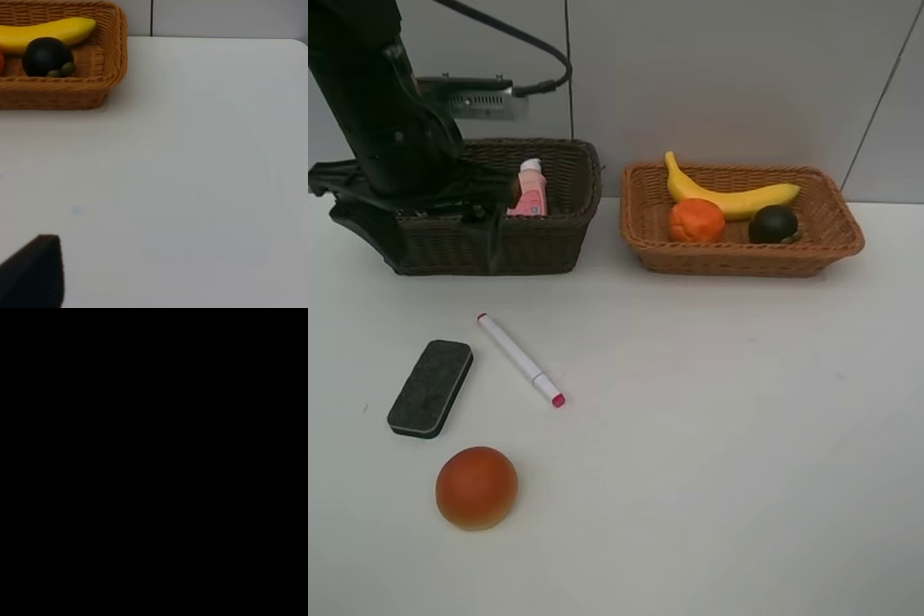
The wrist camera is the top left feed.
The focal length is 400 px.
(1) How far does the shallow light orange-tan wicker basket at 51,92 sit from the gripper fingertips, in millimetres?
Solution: 407
